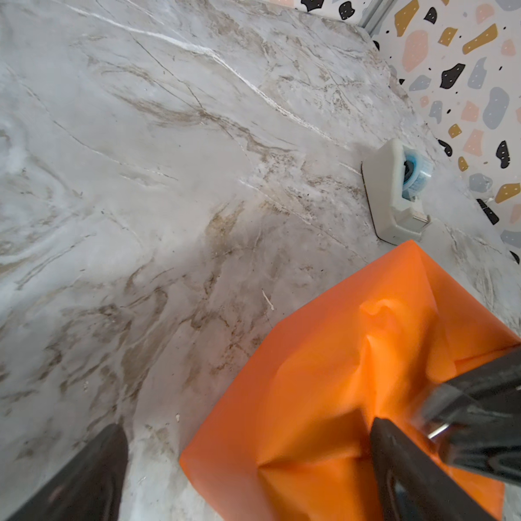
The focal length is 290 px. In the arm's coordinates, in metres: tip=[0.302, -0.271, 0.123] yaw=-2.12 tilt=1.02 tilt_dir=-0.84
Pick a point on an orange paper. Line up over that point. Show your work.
Orange paper: at (349, 362)
Spot straight below the gripper: (250, 436)
Error right in the image ≈ 0.030 m
Error up in the image ≈ 0.022 m
Image right, in the arm's axes = (cos(yaw), sin(yaw)) = (cos(-2.12), sin(-2.12)) = (-0.522, -0.853)
Image up, in the arm's axes = (-sin(yaw), cos(yaw)) = (0.853, -0.522)
Move = error right × image right + error up × image up = 0.030 × (-0.522, -0.853) + 0.022 × (0.853, -0.522) = (0.003, -0.037) m
New position = tip + move = (0.302, -0.271) + (0.003, -0.037) = (0.305, -0.308) m
Distance to move = √(0.003² + (-0.037)²) = 0.037 m
Lined up to begin with (within 0.02 m)? 0.037 ≥ 0.02, so no
